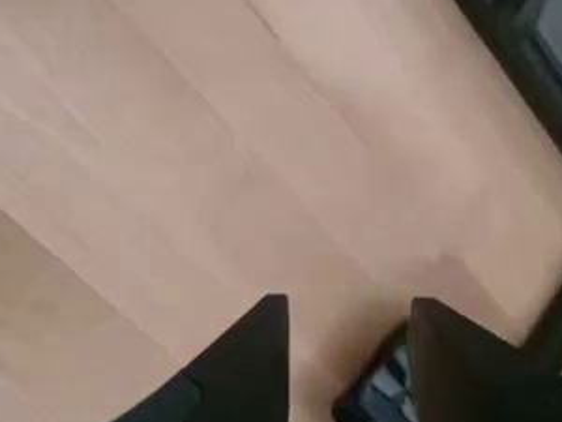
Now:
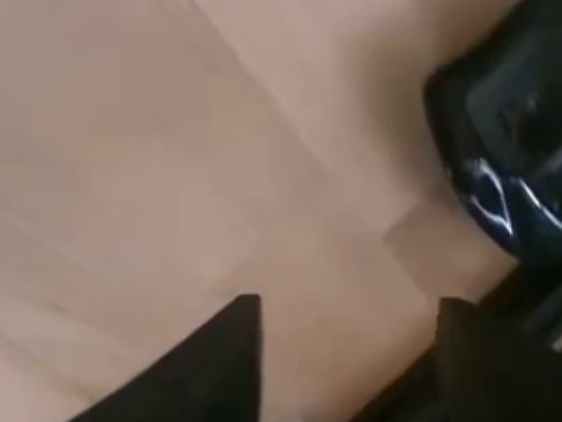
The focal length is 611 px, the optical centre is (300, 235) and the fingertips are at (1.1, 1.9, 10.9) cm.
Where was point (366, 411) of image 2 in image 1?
out of view
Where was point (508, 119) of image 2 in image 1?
[391, 399]
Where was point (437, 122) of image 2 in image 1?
[339, 419]
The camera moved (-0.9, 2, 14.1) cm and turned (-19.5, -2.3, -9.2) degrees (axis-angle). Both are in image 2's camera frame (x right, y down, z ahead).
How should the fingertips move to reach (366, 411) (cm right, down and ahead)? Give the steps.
In image 1: out of view, so can't triangulate
Depth by eye ≈ 20.0 cm
Right of the camera = (x - centre x) · depth / focal length = (366 - 300) · 20.0 / 611 = 2.2 cm
Down from the camera = (y - centre y) · depth / focal length = (411 - 235) · 20.0 / 611 = 5.8 cm
From the fingertips = (right, down, depth) - fingertips = (2.2, 5.8, 20.0) - (1.1, 1.9, 10.9) = (1.1, 3.9, 9.1) cm
Between the fingers? no
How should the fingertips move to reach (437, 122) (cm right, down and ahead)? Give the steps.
In image 1: (339, 419)
Lens distortion: small
Without the rotation = (339, 419) rotated by (19.5, 2.3, 9.2) degrees = (349, 212)
Disparity in y = 212 - 122 = 90 px
Pixels from centre = 212 - 235 = -23 px
Depth = (focal length · move down - pixels from centre · move ahead) / disparity = (611 · 2 - (-23) · 14.1) / 90 = (1222 - (-324.3)) / 90 = 1546.3 / 90 = 17.2 cm
Right of the camera = (x - centre x) · depth / focal length = (437 - 300) · 17.2 / 611 = 3.9 cm
Down from the camera = (y - centre y) · depth / focal length = (122 - 235) · 17.2 / 611 = -3.2 cm
From the fingertips = (right, down, depth) - fingertips = (3.9, -3.2, 17.2) - (1.1, 1.9, 10.9) = (2.8, -5.1, 6.3) cm
Between the fingers? no
